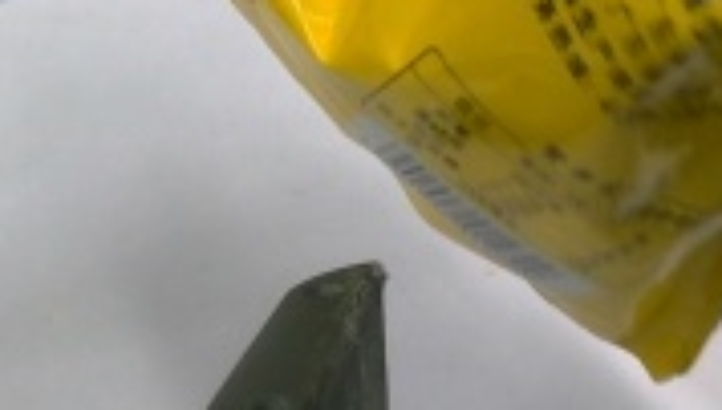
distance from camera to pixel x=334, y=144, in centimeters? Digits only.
26.1

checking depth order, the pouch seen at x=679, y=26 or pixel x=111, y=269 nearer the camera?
pouch seen at x=679, y=26

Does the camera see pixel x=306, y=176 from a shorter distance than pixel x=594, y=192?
no

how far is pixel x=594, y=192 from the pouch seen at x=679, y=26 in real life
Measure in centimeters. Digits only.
2.2

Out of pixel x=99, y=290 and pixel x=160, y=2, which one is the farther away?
pixel x=160, y=2

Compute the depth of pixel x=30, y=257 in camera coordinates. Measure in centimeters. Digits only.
25.4

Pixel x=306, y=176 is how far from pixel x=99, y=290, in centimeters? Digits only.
6.1

